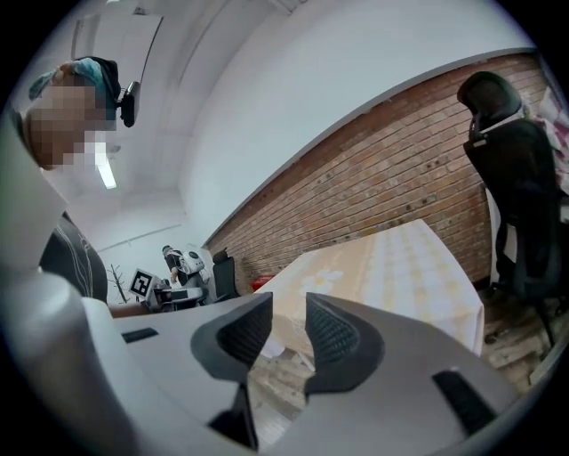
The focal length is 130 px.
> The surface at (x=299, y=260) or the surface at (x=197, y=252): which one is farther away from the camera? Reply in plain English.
Of the surface at (x=299, y=260) and the surface at (x=197, y=252), the one with the larger depth is the surface at (x=197, y=252).
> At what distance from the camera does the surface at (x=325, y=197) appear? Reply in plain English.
The range from the camera to the surface at (x=325, y=197) is 38.5 inches.
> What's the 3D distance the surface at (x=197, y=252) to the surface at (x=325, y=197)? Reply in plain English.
The segment joining the surface at (x=197, y=252) and the surface at (x=325, y=197) has a length of 121.0 inches.
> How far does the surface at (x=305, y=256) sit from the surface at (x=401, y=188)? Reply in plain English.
The distance of the surface at (x=401, y=188) from the surface at (x=305, y=256) is about 30.7 inches.
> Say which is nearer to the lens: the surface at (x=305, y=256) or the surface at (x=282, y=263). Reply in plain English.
Looking at the surface at (x=305, y=256) and the surface at (x=282, y=263), the camera sits closer to the surface at (x=305, y=256).
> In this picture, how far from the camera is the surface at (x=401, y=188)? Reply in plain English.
The distance between the lens and the surface at (x=401, y=188) is 26.0 inches.
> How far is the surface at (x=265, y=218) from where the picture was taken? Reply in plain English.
The surface at (x=265, y=218) lies at roughly 56.3 inches from the camera.
